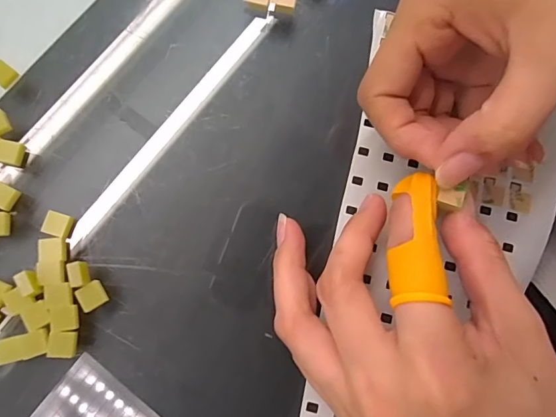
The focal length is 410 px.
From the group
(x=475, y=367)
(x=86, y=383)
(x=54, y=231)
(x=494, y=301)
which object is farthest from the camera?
(x=86, y=383)

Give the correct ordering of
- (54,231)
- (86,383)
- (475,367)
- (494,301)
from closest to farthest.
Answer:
(475,367) < (494,301) < (54,231) < (86,383)

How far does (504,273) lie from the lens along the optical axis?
0.158m

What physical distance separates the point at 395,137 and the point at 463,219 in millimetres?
40

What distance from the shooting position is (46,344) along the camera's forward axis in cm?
16.8

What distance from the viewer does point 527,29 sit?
139 millimetres

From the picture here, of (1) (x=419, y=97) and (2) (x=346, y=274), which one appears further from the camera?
(1) (x=419, y=97)

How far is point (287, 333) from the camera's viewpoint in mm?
157

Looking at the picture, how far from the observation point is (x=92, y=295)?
17.3 centimetres

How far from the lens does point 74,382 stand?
81.02 inches

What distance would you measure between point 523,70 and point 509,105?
1.2cm

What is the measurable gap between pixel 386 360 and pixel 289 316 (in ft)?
0.124

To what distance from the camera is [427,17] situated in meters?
0.149

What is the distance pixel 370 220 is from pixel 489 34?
0.251 feet

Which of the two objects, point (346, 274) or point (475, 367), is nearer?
point (475, 367)

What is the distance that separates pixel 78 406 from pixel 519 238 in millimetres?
2475

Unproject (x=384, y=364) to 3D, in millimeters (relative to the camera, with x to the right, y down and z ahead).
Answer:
(35, 52, 141)

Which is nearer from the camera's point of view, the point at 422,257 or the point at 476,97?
the point at 422,257

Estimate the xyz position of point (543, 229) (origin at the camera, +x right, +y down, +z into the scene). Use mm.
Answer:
(121, 10, 200)

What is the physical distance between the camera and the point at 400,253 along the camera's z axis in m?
0.149

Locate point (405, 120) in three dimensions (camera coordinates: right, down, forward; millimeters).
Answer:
(49, -34, 164)

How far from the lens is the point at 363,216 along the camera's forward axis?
0.172 m
